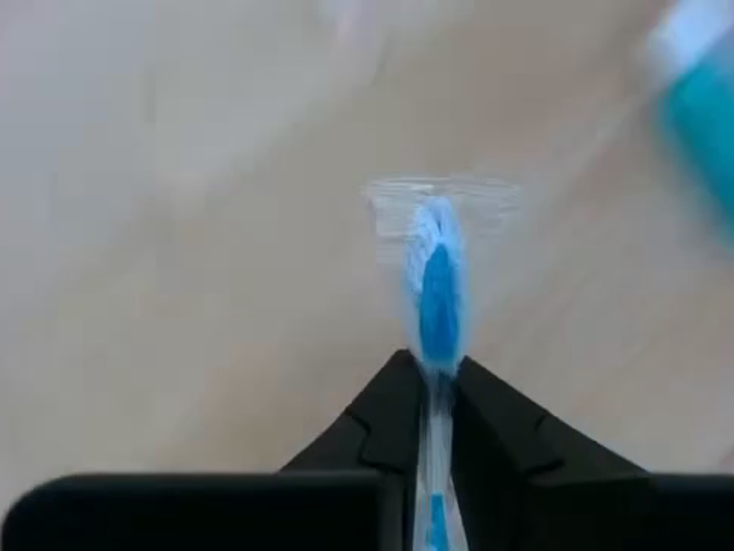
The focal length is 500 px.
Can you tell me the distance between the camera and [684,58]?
0.202 meters

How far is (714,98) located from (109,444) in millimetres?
267

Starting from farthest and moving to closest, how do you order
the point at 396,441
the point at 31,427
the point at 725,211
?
the point at 725,211
the point at 31,427
the point at 396,441

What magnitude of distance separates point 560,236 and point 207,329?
5.31 inches

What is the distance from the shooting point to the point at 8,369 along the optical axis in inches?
6.55

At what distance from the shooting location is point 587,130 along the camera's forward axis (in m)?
0.194

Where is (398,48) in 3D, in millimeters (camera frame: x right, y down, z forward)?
(12, -88, 192)

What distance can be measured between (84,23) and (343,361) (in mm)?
156

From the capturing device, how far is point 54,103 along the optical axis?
0.179 m

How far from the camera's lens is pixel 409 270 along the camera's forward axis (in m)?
0.182

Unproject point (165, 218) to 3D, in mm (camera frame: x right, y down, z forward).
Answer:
(-71, -20, 177)

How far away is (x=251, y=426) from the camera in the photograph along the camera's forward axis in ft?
0.559

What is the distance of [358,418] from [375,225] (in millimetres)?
117

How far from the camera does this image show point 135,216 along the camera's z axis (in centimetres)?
17.6

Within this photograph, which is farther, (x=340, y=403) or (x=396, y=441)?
(x=340, y=403)

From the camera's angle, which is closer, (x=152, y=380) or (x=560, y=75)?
(x=152, y=380)

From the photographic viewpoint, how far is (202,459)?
0.550ft
